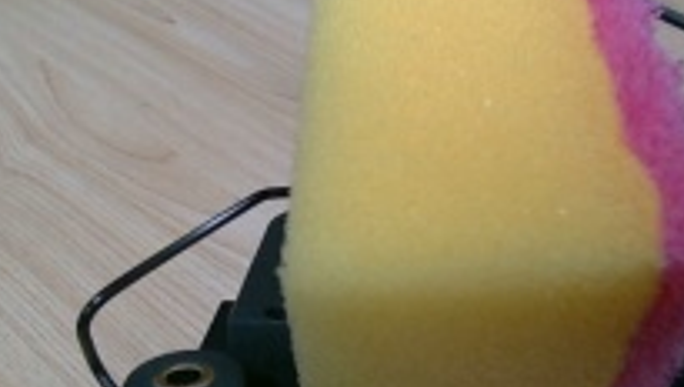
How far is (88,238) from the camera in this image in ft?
0.88

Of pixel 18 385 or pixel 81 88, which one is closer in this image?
pixel 18 385

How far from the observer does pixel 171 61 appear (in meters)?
0.34

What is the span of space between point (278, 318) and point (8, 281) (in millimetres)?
208

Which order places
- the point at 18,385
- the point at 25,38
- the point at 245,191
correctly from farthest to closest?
the point at 25,38 → the point at 245,191 → the point at 18,385

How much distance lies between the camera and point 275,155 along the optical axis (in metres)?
0.29

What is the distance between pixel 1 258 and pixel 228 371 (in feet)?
0.72

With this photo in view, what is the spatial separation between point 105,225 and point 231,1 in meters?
0.15

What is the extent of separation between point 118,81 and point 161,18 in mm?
49

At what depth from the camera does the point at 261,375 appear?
0.08 m

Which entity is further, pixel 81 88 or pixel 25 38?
pixel 25 38

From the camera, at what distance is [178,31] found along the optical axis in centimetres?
35.4

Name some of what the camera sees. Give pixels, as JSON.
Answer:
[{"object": "yellow sponge", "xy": [478, 205]}]

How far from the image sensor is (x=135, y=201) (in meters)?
0.28

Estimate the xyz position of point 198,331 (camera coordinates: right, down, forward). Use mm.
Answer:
(-46, 45, 236)

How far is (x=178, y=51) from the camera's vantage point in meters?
0.34

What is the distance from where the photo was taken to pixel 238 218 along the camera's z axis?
26.9 cm

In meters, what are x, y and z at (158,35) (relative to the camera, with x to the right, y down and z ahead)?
(-0.085, -0.074, 0.352)
